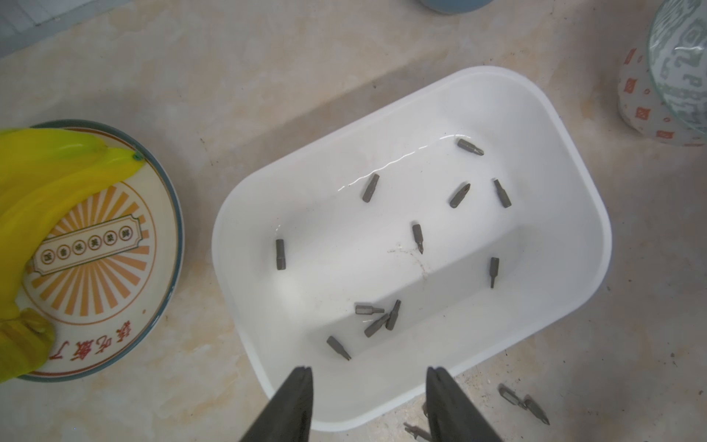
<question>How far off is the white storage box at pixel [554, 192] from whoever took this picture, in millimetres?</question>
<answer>170 millimetres</answer>
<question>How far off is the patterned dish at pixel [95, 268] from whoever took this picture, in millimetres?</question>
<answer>211 millimetres</answer>
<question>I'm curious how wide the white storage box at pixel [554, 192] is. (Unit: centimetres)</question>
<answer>16.0 centimetres</answer>
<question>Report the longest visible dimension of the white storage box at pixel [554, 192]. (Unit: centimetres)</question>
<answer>23.3 centimetres</answer>
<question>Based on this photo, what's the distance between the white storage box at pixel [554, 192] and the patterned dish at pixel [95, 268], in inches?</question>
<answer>14.4 inches</answer>
